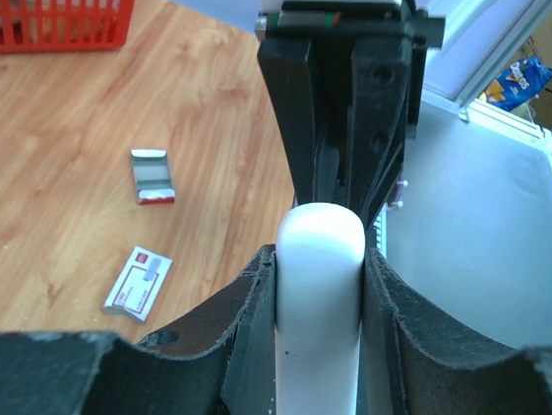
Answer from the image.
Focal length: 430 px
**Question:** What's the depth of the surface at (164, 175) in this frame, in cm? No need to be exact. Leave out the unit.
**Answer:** 50

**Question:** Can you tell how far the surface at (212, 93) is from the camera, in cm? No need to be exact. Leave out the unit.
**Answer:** 61

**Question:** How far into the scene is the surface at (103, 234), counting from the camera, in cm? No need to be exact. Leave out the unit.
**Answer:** 45

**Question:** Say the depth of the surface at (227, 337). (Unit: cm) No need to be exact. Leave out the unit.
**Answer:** 8

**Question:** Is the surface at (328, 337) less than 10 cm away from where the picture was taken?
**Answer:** Nope

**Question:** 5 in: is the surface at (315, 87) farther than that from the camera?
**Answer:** Yep

